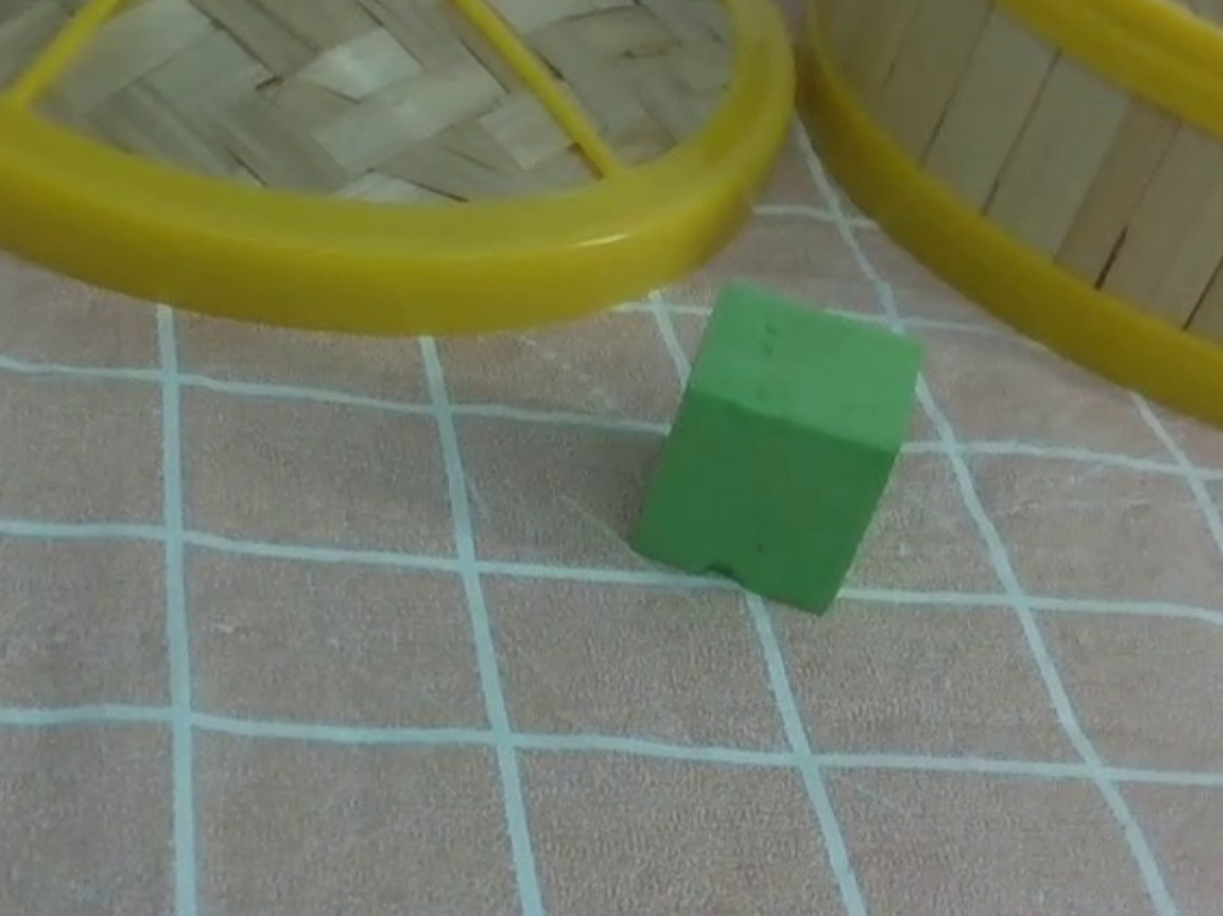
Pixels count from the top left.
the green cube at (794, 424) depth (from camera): 29.9 cm
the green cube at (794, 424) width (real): 3.4 cm
